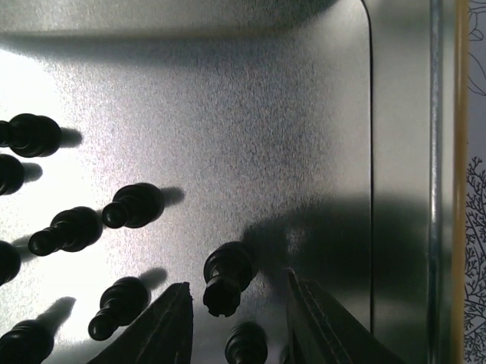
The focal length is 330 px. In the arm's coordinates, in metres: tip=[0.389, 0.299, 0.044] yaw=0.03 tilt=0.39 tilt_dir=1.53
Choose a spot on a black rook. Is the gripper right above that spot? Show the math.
Black rook: pixel (226, 277)
Going straight down, the gripper lands at: (246, 297)
Error right in the image: about -0.006 m
Error up in the image: about 0.005 m
Image right, in the arm's axes = (cos(yaw), sin(yaw)) = (cos(0.03), sin(0.03)) = (1.000, 0.030)
Image up, in the arm's axes = (-sin(yaw), cos(yaw)) = (-0.030, 1.000)
Move = error right * image right + error up * image up = -0.006 * (1.000, 0.030) + 0.005 * (-0.030, 1.000) = (-0.006, 0.005) m
New position = tip + move = (0.389, 0.299) + (-0.006, 0.005) = (0.383, 0.304) m
Length of the move = sqrt((-0.006)^2 + 0.005^2) = 0.008 m
Lined up (within 0.02 m)? 0.008 < 0.02, so yes
